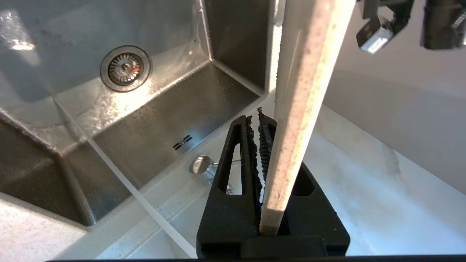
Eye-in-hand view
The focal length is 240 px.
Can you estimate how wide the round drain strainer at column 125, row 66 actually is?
Looks like 12 cm.

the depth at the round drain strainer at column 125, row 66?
Around 53 cm.

